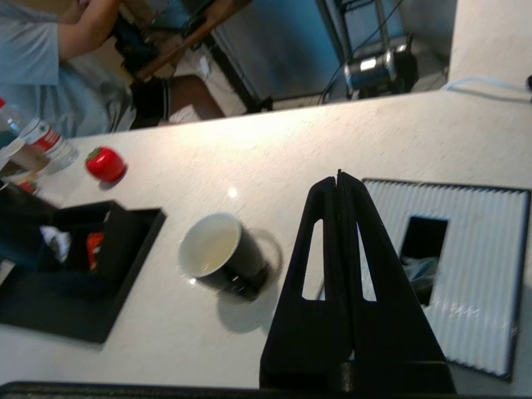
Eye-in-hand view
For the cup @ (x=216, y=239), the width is 8.2 centimetres.
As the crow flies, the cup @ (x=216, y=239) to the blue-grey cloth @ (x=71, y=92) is 116.7 centimetres.
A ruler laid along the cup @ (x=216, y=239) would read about 11.9 centimetres.
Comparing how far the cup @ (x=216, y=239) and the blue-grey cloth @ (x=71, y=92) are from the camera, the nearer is the cup.
